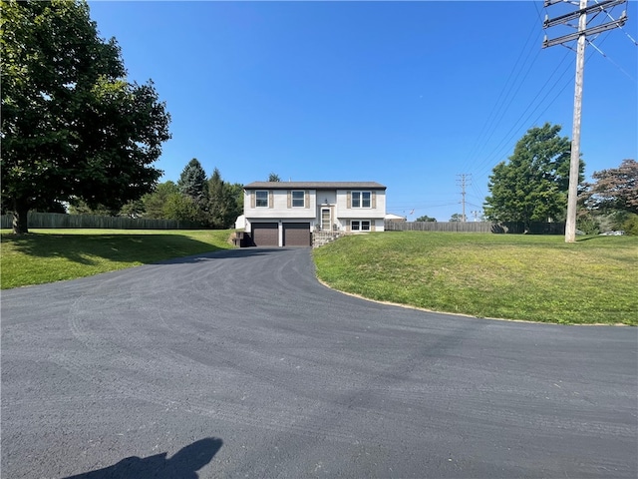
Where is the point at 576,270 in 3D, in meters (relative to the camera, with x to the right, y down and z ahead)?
(7.94, 0.97, 9.25)

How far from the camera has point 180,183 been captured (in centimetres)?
5144

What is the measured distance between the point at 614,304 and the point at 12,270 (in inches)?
629

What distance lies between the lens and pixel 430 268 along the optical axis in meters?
9.80

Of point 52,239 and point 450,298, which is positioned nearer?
point 450,298

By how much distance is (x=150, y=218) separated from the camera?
174 feet

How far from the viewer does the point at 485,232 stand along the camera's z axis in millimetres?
40219

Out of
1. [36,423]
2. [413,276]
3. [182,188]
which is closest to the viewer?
[36,423]

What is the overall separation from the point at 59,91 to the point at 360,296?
1467 cm

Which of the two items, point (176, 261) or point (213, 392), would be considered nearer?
point (213, 392)

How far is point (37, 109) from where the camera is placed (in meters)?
11.9

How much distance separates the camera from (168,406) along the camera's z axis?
8.82 feet

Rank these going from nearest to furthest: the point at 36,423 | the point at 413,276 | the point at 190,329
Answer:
the point at 36,423 < the point at 190,329 < the point at 413,276

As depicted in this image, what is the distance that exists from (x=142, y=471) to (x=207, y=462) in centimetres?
41

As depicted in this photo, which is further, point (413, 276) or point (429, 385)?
point (413, 276)

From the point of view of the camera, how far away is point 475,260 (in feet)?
34.9

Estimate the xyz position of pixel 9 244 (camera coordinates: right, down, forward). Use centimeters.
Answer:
(-1246, 22, 1209)

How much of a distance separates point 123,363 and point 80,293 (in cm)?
502

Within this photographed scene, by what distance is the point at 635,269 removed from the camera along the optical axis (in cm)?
930

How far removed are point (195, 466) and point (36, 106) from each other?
15.9 m

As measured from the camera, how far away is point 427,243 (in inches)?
583

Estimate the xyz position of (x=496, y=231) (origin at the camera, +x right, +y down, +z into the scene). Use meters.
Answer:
(23.74, -1.13, 40.06)

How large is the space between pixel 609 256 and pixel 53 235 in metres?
24.9
